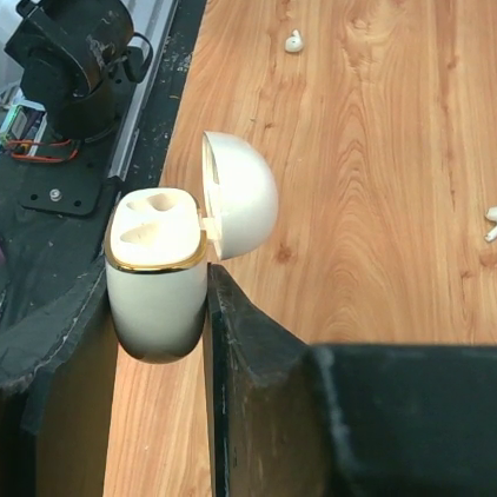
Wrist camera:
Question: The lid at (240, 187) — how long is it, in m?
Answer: 0.025 metres

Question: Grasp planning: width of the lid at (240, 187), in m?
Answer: 0.015 metres

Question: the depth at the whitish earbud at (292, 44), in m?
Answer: 0.513 metres

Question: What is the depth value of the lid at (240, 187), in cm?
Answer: 10.3 centimetres

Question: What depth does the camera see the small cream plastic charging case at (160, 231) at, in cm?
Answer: 10.6 centimetres

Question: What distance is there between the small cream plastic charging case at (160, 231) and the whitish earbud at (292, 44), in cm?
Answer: 45.8 centimetres

